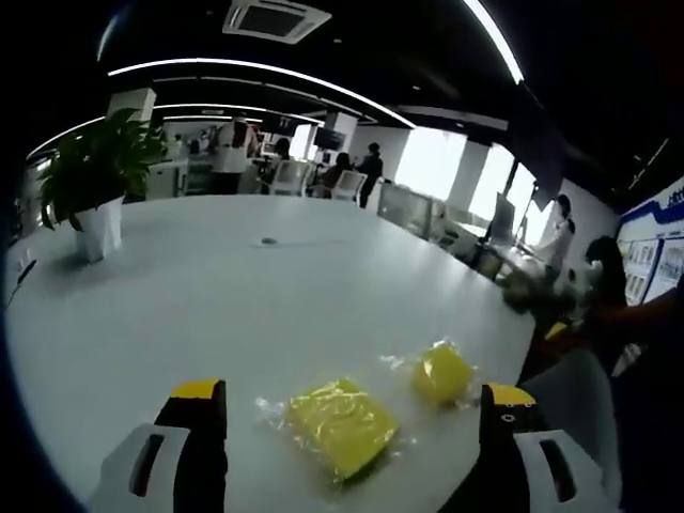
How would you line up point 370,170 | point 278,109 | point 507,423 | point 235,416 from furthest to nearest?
point 278,109 > point 370,170 > point 235,416 > point 507,423

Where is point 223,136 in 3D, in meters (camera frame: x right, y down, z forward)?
(-1.423, -1.567, 1.807)

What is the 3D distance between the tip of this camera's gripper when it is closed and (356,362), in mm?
171

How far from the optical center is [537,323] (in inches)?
21.95

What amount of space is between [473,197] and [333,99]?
405.7cm

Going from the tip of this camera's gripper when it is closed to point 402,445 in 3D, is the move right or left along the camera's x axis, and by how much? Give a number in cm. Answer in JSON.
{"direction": "right", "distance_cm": 5.4}

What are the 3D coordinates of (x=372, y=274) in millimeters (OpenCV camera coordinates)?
(44, -12, 531)

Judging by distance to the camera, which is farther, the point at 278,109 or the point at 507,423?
the point at 278,109

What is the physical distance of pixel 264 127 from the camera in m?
2.430

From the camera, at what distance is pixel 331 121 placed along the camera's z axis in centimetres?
513.0

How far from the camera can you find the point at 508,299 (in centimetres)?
64.8

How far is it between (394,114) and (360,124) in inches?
80.81

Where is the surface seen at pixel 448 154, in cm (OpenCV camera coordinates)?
(213.6, -282.0, 423.4)

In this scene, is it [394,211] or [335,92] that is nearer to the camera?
[394,211]

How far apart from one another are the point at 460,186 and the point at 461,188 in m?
0.060

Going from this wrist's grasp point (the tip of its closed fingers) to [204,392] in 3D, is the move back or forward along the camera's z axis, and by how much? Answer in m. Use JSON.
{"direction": "back", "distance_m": 0.046}

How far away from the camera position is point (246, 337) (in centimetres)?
26.7

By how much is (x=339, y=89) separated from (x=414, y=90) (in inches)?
56.28

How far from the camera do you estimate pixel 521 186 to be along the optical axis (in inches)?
116.62

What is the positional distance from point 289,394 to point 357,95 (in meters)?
4.828

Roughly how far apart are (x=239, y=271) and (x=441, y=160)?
5298 mm

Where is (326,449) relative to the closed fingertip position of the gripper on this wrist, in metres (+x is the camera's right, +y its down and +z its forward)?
(-0.019, 0.085, 0.018)

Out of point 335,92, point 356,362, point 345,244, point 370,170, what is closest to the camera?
point 356,362

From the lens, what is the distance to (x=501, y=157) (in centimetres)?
341.2

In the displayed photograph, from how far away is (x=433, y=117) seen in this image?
12.205 feet

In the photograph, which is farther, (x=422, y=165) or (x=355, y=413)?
(x=422, y=165)

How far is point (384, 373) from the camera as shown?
0.915 feet
